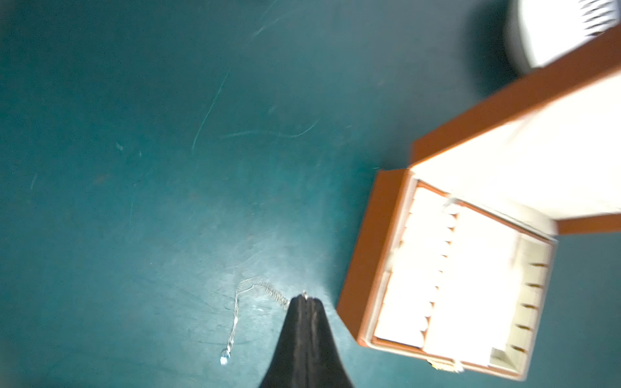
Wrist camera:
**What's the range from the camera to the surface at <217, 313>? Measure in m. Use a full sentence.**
The range from the camera to the surface at <217, 313> is 0.231 m.

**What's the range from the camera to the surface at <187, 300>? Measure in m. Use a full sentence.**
The range from the camera to the surface at <187, 300> is 0.224 m.

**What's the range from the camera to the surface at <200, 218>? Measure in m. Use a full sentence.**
The range from the camera to the surface at <200, 218> is 0.227 m.

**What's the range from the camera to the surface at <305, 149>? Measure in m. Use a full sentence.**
The range from the camera to the surface at <305, 149> is 0.253 m.

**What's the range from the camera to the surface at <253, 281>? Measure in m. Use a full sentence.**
The range from the camera to the surface at <253, 281> is 0.240 m.

